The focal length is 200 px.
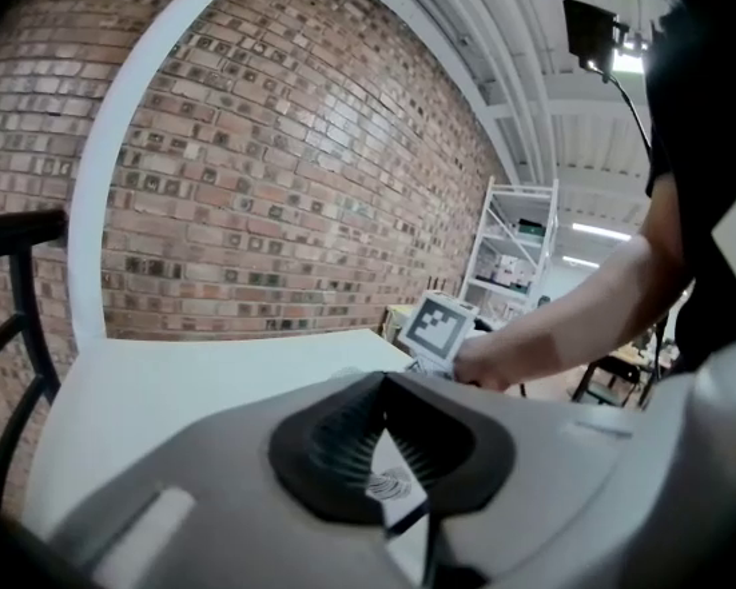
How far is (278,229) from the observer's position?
67.7cm

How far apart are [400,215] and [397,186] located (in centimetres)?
15.9

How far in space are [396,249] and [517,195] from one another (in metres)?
1.324

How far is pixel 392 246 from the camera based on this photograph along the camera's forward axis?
1070mm

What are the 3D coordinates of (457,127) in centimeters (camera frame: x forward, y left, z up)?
(112.3, -67.2, 122.7)

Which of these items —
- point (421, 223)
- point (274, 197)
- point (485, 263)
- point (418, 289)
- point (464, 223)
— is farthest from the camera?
point (485, 263)

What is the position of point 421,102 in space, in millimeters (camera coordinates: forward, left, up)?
(855, -317, 1125)

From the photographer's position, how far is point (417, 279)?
132.3 centimetres

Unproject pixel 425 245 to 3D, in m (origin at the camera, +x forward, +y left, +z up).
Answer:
(1.265, -0.379, 0.322)

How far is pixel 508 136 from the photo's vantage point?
169.9cm

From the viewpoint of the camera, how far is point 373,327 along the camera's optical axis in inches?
46.47

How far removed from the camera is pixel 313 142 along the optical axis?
628mm

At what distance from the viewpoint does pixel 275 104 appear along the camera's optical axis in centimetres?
48.9

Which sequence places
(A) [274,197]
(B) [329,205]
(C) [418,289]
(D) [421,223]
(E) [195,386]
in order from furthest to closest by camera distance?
(C) [418,289] → (D) [421,223] → (B) [329,205] → (A) [274,197] → (E) [195,386]

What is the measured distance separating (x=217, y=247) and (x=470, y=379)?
2.475 ft

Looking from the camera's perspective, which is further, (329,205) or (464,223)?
(464,223)

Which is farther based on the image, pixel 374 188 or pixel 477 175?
pixel 477 175

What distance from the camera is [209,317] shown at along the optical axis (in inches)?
24.15

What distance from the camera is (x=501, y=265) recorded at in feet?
6.961

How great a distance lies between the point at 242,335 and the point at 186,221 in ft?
1.507

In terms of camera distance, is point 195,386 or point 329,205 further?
point 329,205

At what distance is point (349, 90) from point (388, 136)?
0.958 feet

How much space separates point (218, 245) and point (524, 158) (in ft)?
11.057
